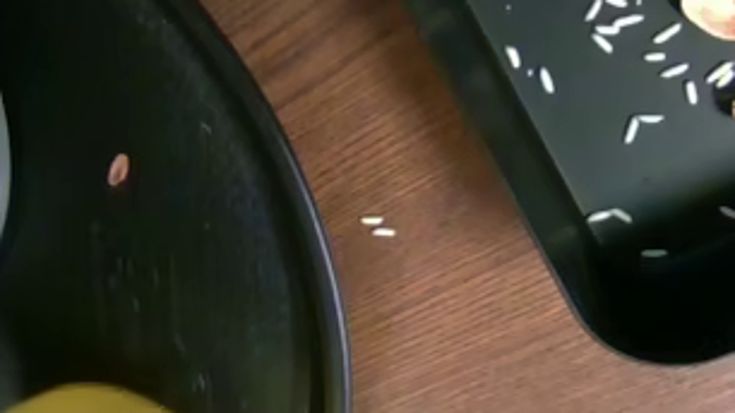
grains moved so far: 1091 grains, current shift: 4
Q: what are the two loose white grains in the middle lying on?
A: the brown wood-grain surface
Q: How far back from the lens is the flat black tray at [673, 248]? Tell me briefly.
A: It's roughly 227 mm from the lens.
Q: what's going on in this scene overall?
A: a round-edged black container and a black tray with a rounded corner sit on a brown wood-grain surface. lots of small white grains that look like rice are in the tray, and a couple have ended up on the surface between the two. the round-edged one holds a small reddish-brown bit, and something yellow shows at the bottom edge.
Q: how far away is the surface at [332, 22] from the camera in this shot
Tell me briefly.
A: Its depth is about 225 mm.
Q: quick q: the surface at [335, 298] under 430 mm from the cam? (Y/N)
A: Y
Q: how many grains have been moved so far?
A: 1091 grains have been moved so far.
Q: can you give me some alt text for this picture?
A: a close view from above of two black containers on a wood-grain surface with small white grains scattered about.
